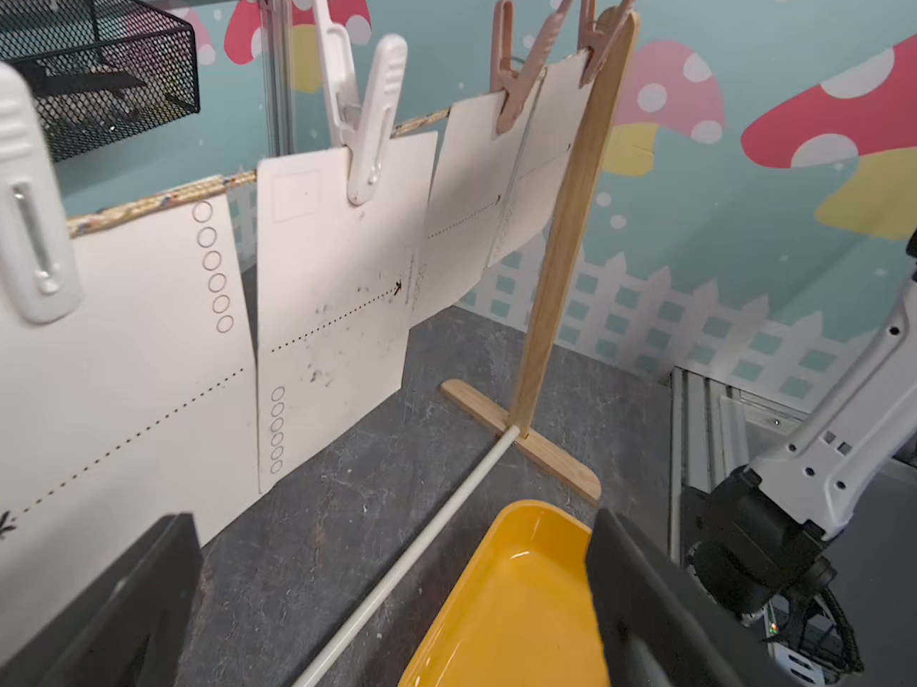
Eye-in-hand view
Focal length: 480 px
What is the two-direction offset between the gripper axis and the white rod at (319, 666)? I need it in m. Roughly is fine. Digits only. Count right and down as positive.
-0.06, 0.36

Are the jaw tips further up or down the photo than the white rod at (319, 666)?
up

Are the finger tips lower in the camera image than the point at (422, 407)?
yes

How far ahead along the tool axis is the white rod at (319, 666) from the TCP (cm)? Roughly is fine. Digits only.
15

